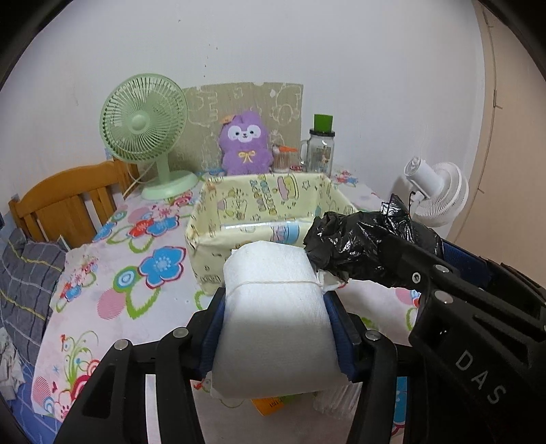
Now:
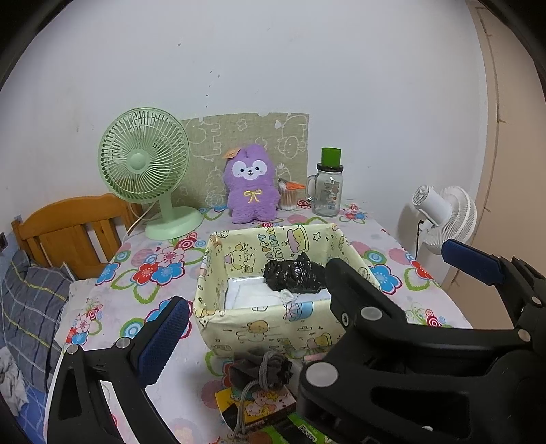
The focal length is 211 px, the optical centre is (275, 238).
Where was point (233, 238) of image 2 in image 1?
[226, 184]
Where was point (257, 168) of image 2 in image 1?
[251, 132]
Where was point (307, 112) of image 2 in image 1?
[301, 83]
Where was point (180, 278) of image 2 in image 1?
[174, 229]
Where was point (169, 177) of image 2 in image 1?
[167, 137]
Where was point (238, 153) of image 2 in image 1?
[233, 118]
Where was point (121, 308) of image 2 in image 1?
[116, 259]
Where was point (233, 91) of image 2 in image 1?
[230, 62]
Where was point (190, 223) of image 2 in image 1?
[185, 183]
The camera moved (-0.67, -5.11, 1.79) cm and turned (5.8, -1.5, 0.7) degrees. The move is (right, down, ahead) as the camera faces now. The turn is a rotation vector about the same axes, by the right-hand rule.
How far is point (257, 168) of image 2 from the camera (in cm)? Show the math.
Match in image 1: (251, 132)
Lens distortion: too large to triangulate
Depth by eye: about 53.4 cm
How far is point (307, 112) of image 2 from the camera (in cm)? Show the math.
Match in image 1: (301, 83)
Lens distortion: too large to triangulate
Depth by eye: about 54.8 cm
